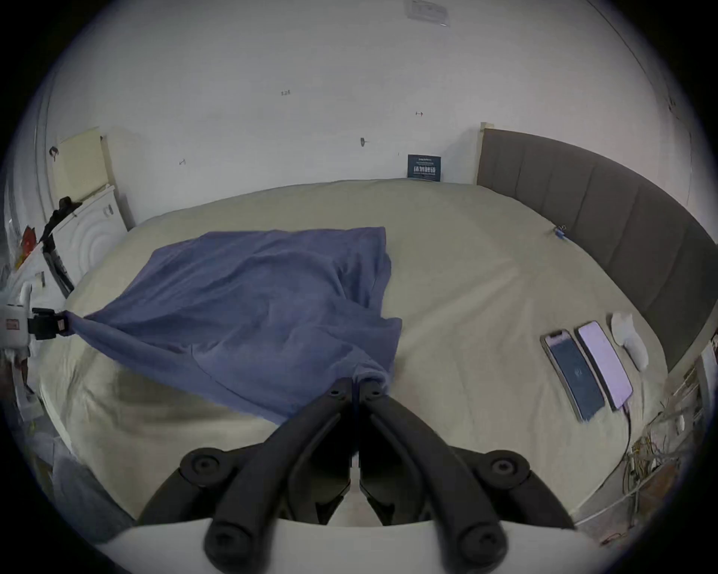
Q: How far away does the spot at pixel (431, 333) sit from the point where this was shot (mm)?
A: 245 millimeters
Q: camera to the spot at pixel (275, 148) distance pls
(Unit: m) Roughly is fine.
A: 0.82 meters
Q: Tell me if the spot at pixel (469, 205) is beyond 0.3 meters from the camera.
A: yes
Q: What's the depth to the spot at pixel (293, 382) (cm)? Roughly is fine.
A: 16 centimeters
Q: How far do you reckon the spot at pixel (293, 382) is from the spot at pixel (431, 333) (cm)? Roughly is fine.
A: 17 centimeters
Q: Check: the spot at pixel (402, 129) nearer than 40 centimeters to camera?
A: no
